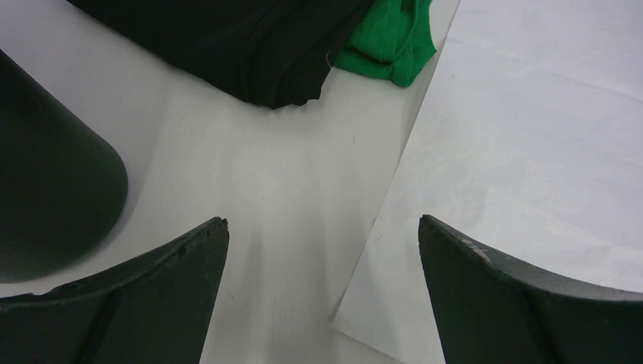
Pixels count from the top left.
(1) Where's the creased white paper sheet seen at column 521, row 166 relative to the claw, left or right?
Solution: Right.
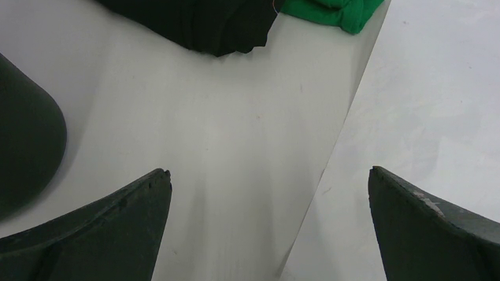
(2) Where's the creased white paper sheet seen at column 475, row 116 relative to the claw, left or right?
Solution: Right.
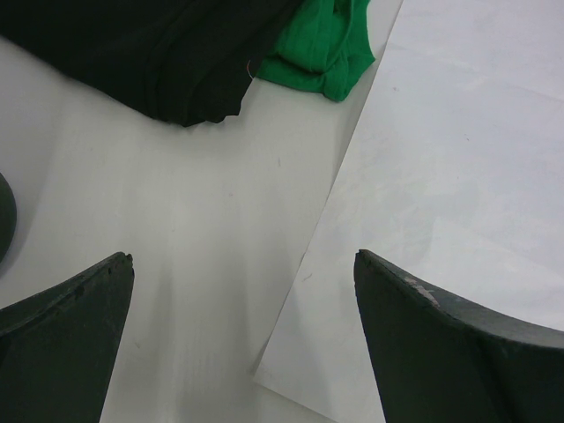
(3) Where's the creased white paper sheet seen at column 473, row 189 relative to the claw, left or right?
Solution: Right.
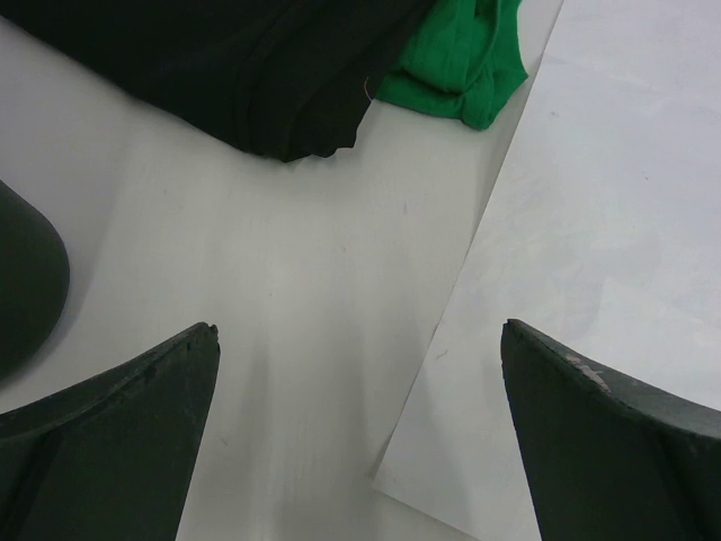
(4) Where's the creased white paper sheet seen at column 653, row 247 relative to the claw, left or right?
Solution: Right.
